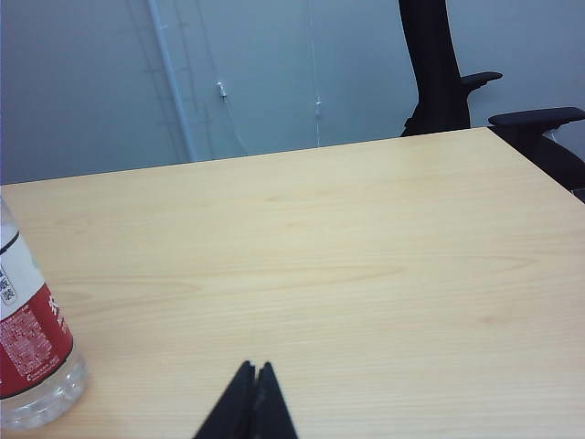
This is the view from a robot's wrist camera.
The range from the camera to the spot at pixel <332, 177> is 59 centimeters.
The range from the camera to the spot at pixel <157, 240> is 50 centimeters.
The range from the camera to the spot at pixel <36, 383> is 26 centimeters.
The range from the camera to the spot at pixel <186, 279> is 42 centimeters.
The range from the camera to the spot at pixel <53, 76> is 181 centimeters.
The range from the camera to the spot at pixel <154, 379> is 31 centimeters.
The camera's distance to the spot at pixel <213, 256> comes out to 45 centimeters.
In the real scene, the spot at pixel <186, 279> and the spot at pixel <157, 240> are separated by 10 centimeters, point to point.
